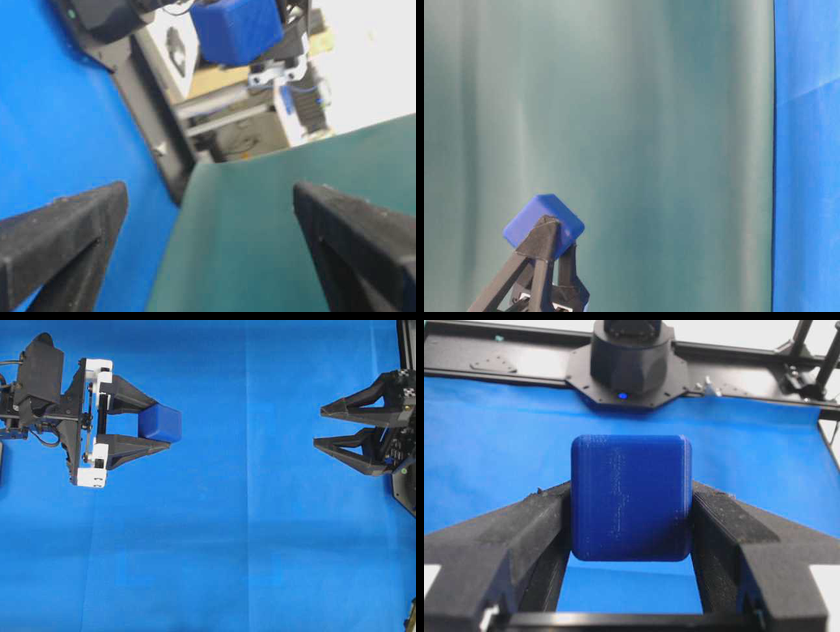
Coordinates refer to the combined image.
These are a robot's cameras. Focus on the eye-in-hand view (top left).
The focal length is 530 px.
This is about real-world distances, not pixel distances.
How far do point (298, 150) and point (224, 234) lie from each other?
241 mm

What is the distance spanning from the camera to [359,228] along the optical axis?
0.11 m

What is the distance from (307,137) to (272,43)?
7.797 ft

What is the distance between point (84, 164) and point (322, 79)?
202.5cm

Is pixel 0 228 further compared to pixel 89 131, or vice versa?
pixel 89 131

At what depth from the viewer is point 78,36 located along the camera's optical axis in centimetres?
70.9

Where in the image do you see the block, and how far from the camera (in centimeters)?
(236, 22), 32.1 centimeters

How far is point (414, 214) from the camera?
70.2 centimetres

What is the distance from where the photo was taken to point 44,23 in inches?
26.19

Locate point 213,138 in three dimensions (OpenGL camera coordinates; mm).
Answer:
(30, 100, -2958)

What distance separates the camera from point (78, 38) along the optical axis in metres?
0.71

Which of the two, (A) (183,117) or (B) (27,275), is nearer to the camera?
(B) (27,275)

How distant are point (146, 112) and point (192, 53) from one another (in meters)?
0.54

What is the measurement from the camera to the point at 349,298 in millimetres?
121

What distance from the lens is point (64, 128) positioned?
648mm

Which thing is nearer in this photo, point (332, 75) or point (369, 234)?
point (369, 234)

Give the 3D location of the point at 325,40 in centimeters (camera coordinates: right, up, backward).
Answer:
(53.9, 52.9, -241.1)

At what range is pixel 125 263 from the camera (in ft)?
2.30
